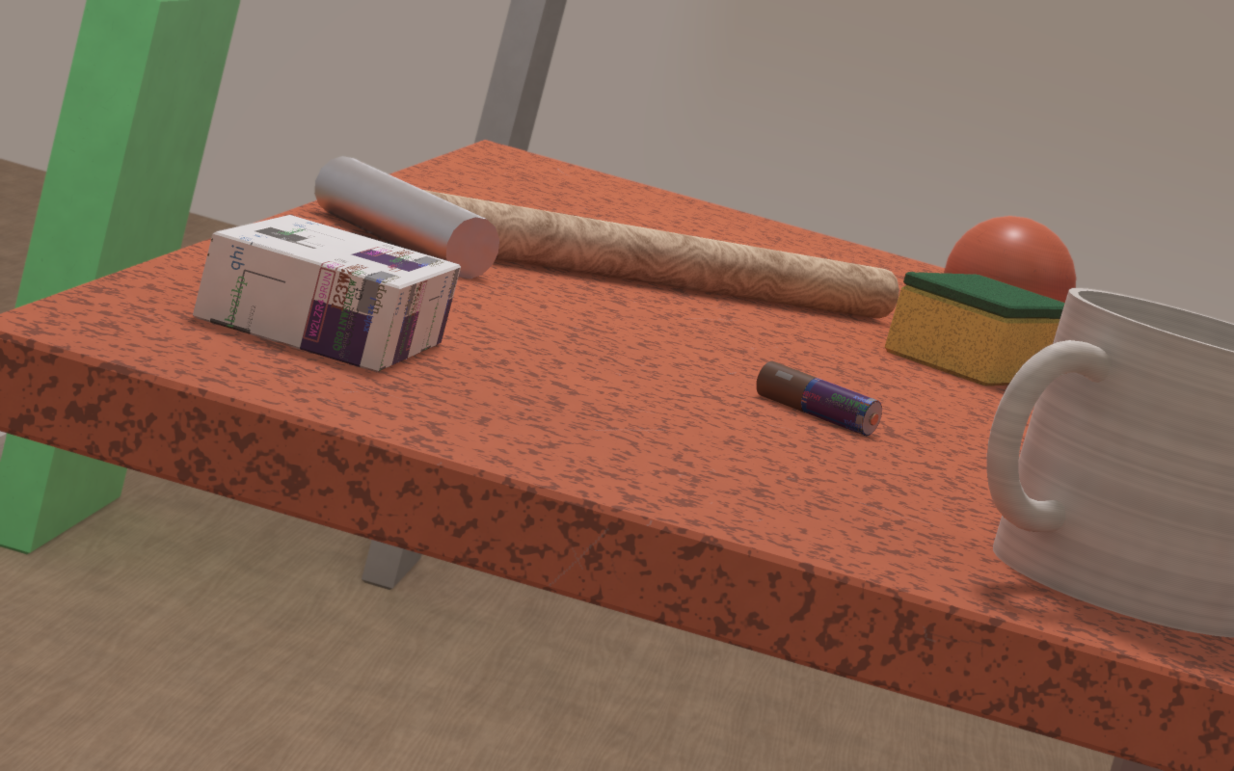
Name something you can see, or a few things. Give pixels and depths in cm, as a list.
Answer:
- box (326, 291): 96.7 cm
- hammer (591, 245): 131.2 cm

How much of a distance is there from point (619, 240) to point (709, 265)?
0.180ft

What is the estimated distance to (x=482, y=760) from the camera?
286.9 cm

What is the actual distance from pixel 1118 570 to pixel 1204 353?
7.3 cm

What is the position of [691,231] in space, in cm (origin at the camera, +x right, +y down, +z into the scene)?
(4.1, -8.5, 160.6)

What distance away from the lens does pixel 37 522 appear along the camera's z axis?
3.140 m

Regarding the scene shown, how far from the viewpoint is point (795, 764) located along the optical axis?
3144 mm

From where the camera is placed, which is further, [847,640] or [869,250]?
[869,250]

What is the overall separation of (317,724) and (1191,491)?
6.651 ft

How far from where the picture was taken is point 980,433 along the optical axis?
1182 millimetres

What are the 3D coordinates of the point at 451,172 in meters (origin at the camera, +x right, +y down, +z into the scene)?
(-0.090, -0.117, 1.582)

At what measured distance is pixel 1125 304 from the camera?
971 mm

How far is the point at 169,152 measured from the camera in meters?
3.250

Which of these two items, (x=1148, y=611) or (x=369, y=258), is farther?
(x=369, y=258)

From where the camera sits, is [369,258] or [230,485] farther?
[369,258]

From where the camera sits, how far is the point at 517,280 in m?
1.254

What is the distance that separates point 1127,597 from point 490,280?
40.8 centimetres

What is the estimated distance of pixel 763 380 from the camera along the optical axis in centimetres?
112.0
